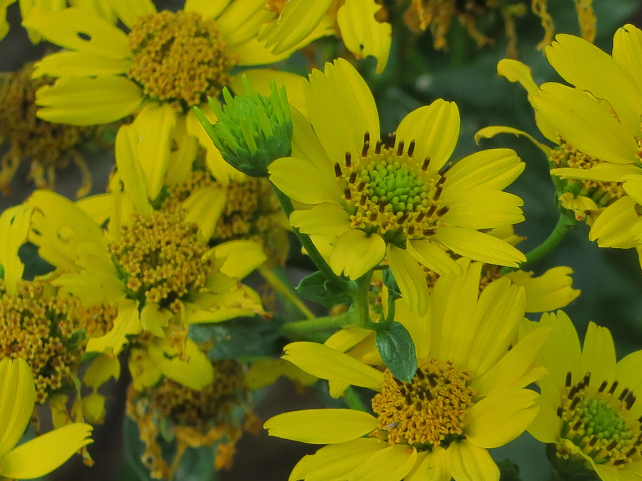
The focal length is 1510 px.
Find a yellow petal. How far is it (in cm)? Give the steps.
Location: (322, 425)
Endpoints: (264, 426), (379, 424)
Span in the image = √((379 − 264)² + (426 − 424)²) = 115 px
Real span ≈ 1.8 cm
Depth = focal length × real span / span in the image = 1510 × 1.8 / 115 = 23.6 cm
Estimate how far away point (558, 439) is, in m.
0.253
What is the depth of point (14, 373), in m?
0.250
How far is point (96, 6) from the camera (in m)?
0.293
